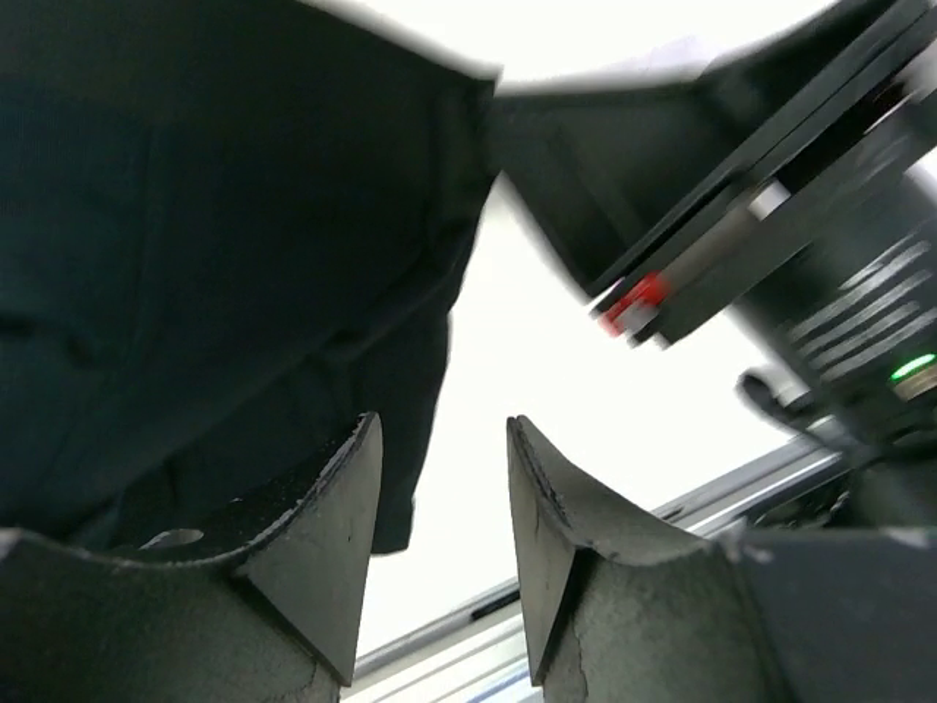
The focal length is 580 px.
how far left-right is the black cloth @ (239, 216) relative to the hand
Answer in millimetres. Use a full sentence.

The left-right offset of the black cloth @ (239, 216) with respect to the end effector is 66 millimetres left.

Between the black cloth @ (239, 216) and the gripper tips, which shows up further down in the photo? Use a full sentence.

The gripper tips are further down in the photo.

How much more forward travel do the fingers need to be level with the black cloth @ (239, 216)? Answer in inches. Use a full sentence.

Along the tool axis, the black cloth @ (239, 216) sits beyond the tool tip by 2.5 inches.

